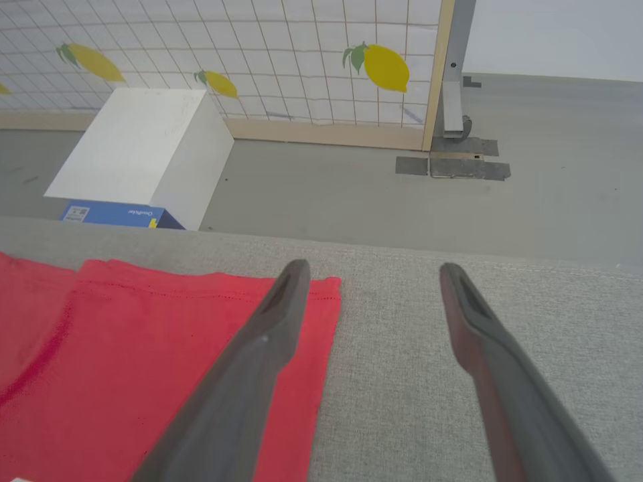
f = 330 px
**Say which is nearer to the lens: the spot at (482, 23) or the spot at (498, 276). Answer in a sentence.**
The spot at (498, 276) is nearer the lens.

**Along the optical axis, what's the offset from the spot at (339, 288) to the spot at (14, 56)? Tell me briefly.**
by 19.9 in

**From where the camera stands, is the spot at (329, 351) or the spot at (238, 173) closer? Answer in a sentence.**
The spot at (329, 351) is in front.

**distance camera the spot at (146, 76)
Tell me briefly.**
Roughly 28.6 in.

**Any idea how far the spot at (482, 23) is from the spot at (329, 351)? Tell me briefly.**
Straight line: 29.7 in.

